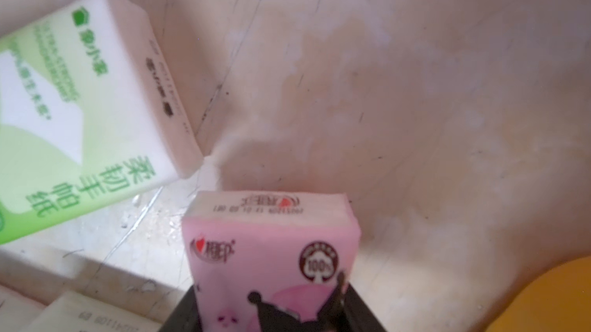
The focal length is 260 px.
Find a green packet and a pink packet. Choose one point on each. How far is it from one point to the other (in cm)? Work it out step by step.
Green packet: at (44, 127), depth ≈ 7.3 cm
Pink packet: at (270, 246), depth ≈ 6.7 cm
Gap across the image ≈ 7.0 cm
Depth gap = 7.3 - 6.7 = 0.6 cm
Distance = √(gap across the image² + depth gap²) = √(7.0² + 0.6²) = 7.0 cm
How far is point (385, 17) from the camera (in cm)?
9.2
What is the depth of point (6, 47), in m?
0.070
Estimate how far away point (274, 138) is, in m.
0.102
